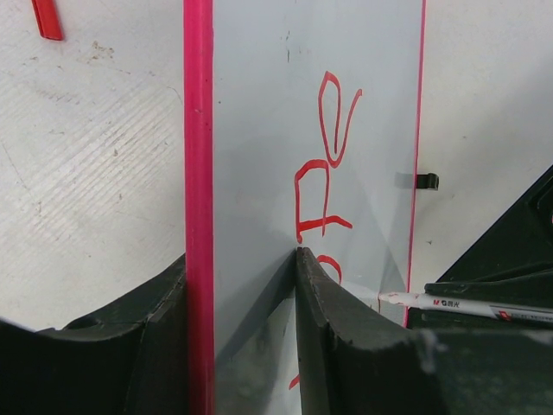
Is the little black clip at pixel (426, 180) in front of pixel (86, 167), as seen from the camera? No.
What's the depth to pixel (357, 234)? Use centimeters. 22 cm.
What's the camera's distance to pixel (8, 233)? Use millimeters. 267 mm.
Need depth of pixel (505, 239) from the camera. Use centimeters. 39 cm.
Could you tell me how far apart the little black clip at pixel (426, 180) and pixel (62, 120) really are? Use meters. 0.30 m.
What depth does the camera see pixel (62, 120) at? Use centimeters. 27 cm.
